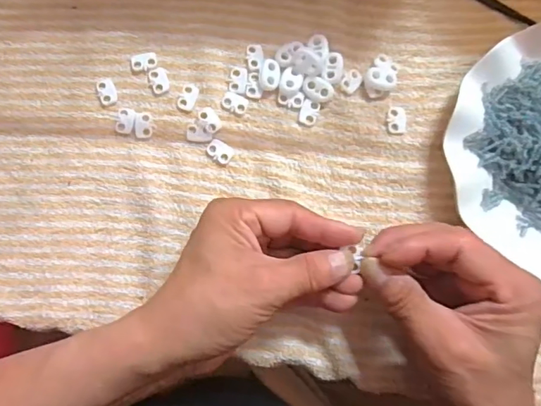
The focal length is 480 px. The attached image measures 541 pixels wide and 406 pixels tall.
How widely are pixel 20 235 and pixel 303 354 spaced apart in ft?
0.688

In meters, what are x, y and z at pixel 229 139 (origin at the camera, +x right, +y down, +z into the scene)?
(-0.030, -0.045, 0.335)

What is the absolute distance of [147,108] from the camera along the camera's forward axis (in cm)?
33.0

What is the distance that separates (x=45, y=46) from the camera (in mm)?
323

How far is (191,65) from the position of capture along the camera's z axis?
1.105 ft

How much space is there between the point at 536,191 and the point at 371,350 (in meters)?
0.151

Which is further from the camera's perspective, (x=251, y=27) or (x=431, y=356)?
(x=251, y=27)

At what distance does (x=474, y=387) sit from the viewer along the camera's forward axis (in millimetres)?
274

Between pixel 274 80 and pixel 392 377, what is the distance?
21.1 centimetres

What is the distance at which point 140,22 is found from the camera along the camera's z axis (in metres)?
0.335

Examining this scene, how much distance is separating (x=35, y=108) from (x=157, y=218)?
0.394 ft

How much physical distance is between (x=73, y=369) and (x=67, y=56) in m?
0.213

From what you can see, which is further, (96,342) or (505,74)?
(505,74)

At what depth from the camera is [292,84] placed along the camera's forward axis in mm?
339

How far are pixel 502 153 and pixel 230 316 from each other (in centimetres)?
21.4

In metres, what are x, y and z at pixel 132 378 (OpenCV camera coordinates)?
(-0.074, 0.094, 0.255)

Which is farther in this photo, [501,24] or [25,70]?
[501,24]

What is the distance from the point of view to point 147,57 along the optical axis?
33.3cm

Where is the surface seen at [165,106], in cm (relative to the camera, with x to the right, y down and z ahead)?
(-7.5, -6.8, 33.1)

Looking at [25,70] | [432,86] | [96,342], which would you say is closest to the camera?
[96,342]

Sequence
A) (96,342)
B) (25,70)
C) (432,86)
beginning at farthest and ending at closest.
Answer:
(432,86)
(25,70)
(96,342)

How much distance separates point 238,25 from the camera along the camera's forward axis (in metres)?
0.344

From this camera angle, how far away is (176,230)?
326 millimetres
